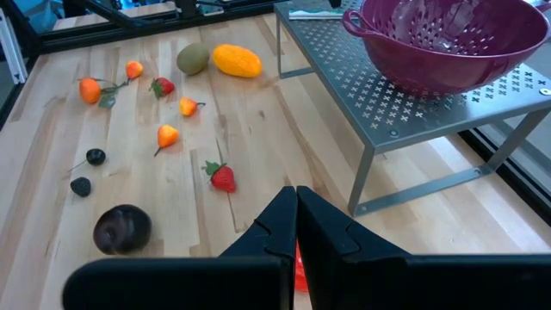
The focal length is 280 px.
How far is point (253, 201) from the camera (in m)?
0.372
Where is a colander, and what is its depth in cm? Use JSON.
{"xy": [444, 44], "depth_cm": 30.3}
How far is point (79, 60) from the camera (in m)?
0.624
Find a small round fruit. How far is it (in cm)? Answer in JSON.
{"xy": [123, 226], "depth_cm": 30.6}
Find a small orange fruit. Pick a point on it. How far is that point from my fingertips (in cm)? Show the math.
Where the fingertips would meet: pixel (300, 201), depth ≈ 10.9 cm
Small orange fruit: pixel (89, 85), depth ≈ 49.8 cm
Forward = object depth − fingertip depth = 49.8 − 10.9 = 38.9 cm
Right of the fingertips ≈ -34.0 cm
Down from the fingertips ≈ -14.0 cm
Straight-line distance = √(forward² + right² + down²) = √(38.9² + (-34.0)² + (-14.0)²) = 53.5 cm
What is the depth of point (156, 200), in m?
0.381
